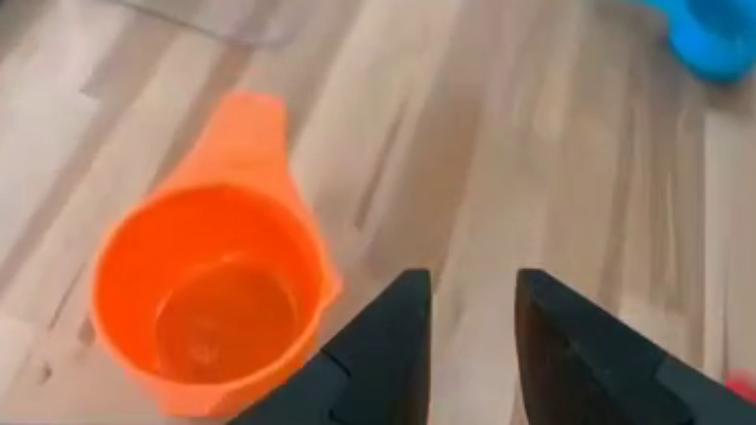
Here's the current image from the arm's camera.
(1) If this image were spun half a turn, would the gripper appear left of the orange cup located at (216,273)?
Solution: yes
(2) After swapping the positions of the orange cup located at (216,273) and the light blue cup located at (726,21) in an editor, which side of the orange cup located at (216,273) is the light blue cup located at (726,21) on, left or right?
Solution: left
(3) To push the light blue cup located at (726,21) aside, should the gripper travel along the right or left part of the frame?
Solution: right
